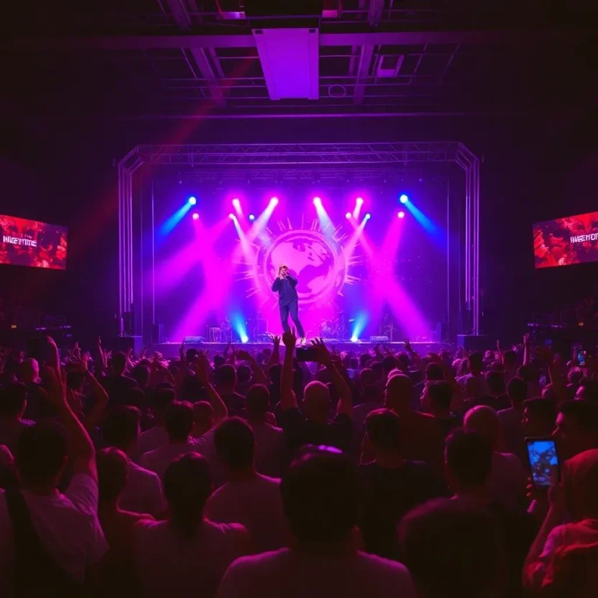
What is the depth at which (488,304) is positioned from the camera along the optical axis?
13422 millimetres

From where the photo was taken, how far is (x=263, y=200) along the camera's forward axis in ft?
57.2

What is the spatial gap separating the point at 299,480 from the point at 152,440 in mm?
2266

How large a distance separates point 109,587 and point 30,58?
9723 mm

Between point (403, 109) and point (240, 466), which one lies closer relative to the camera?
point (240, 466)

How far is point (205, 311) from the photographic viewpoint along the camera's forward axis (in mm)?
17438

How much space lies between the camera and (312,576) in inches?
48.1

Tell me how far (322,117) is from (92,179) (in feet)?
16.6

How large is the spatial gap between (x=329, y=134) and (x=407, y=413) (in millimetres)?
9672

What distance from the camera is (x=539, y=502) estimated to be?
2.05 meters

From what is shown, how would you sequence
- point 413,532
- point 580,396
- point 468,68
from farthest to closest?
point 468,68, point 580,396, point 413,532

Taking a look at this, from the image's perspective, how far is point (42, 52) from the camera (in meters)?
9.60

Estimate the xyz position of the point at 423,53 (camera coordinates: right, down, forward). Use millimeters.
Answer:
(1824, -3593, 9484)

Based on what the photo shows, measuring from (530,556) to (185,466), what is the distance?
0.95m

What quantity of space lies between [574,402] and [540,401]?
421 millimetres

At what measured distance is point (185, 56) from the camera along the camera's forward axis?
382 inches

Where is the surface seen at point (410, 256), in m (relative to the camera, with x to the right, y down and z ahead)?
(2.99, -1.15, 17.31)

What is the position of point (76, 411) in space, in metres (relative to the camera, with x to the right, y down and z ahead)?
(-1.22, 0.61, 3.54)

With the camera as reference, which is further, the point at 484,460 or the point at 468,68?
the point at 468,68

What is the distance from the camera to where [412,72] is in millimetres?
10805

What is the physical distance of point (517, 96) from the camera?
10.9 m

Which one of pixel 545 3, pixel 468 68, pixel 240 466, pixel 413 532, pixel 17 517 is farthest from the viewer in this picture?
pixel 468 68

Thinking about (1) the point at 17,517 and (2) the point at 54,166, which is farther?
(2) the point at 54,166
